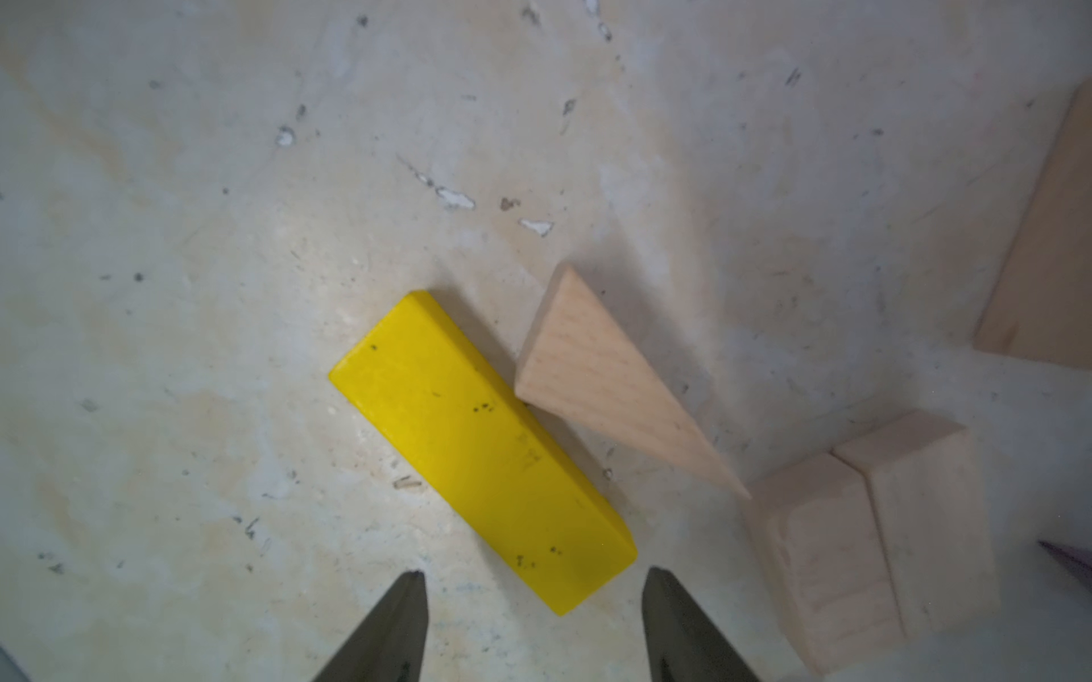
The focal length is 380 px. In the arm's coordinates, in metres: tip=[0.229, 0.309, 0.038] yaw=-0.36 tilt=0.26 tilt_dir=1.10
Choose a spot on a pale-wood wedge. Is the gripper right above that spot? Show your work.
Pale-wood wedge: at (609, 395)
Going straight down, the gripper lands at: (540, 546)
Offset right in the image ≈ 0.014 m
Offset up in the image ≈ 0.045 m
Image right, in the arm's axes = (cos(yaw), sin(yaw)) = (cos(-0.36), sin(-0.36)) = (0.936, -0.352)
Image up, in the arm's axes = (-sin(yaw), cos(yaw)) = (0.352, 0.936)
Move = offset right * image right + offset up * image up = 0.014 * (0.936, -0.352) + 0.045 * (0.352, 0.936) = (0.029, 0.037) m
Target = tip + move = (0.229, 0.309) + (0.029, 0.037) = (0.258, 0.346) m
Distance to move = sqrt(0.029^2 + 0.037^2) = 0.047 m
Lined up (within 0.02 m)? 0.047 >= 0.02, so no
